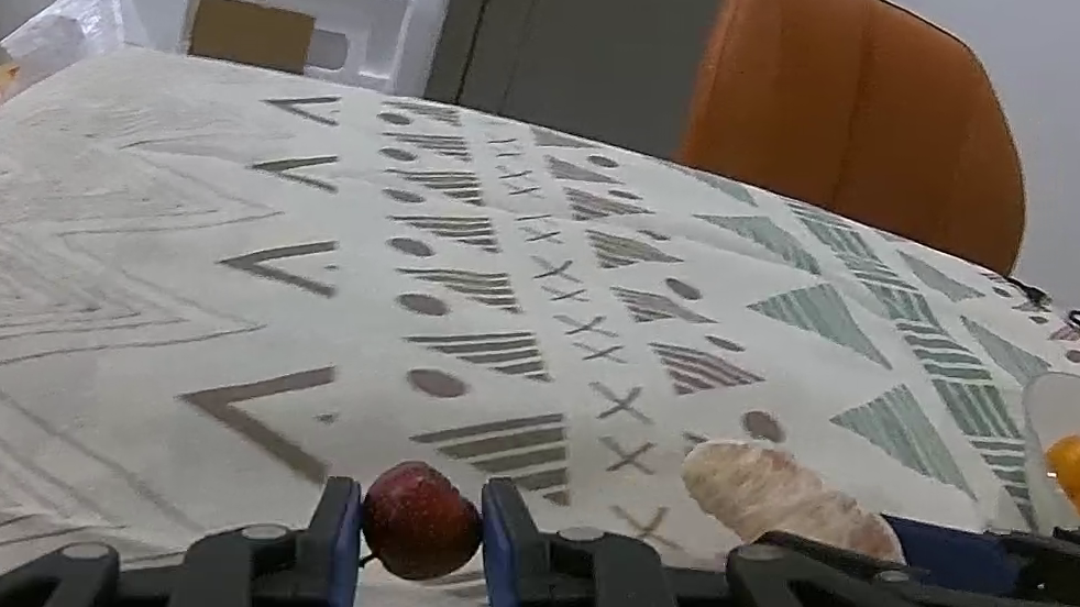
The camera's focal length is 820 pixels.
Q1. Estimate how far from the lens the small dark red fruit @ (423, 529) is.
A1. Approx. 13.2 cm.

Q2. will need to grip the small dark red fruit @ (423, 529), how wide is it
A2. Approx. 2.0 cm.

